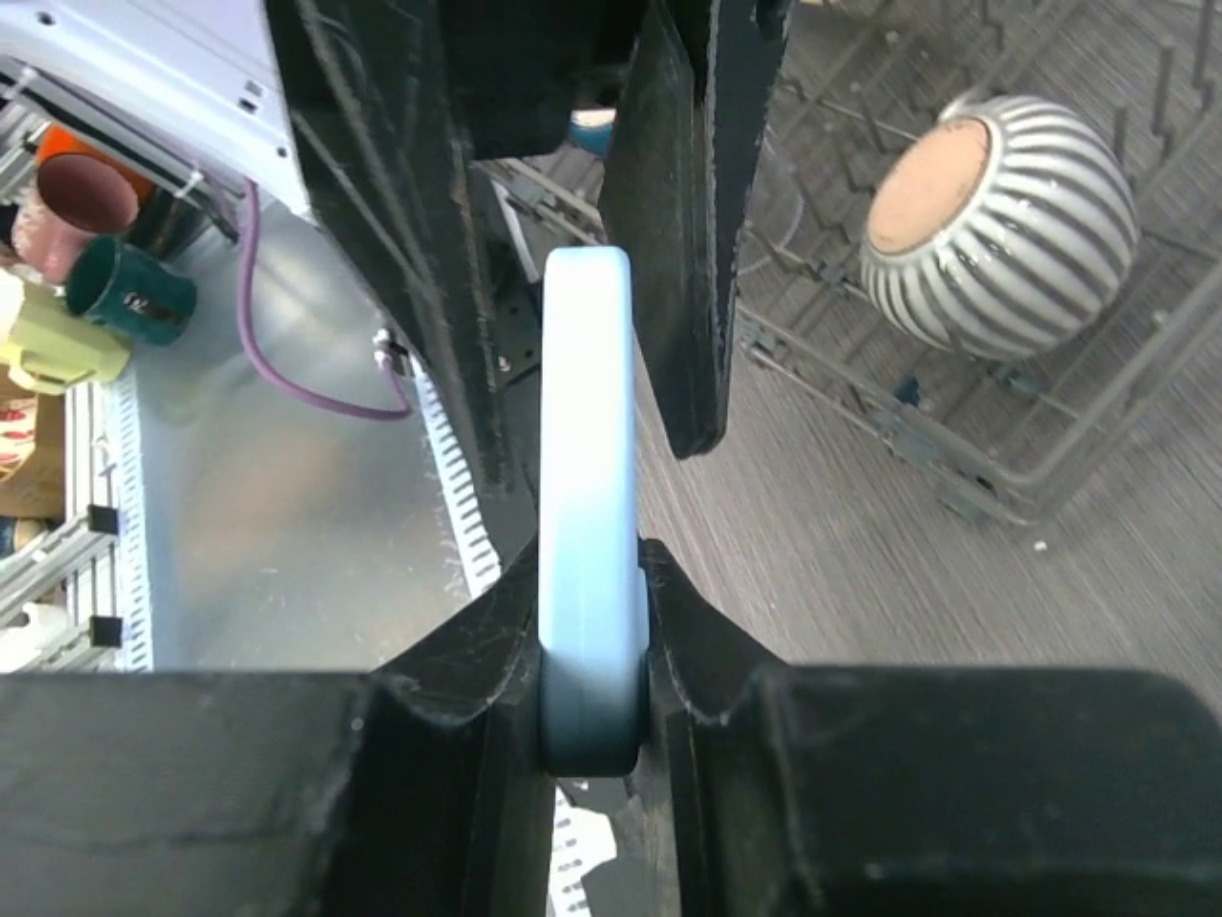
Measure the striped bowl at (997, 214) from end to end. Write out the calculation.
Real span ≈ 10.2 cm
Opposite edges: (909, 150), (1095, 320)
Apparent span = √((1095 - 909)² + (320 - 150)²) = 252 px
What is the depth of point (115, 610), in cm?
71.0
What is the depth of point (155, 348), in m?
0.79
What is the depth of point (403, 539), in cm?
55.3
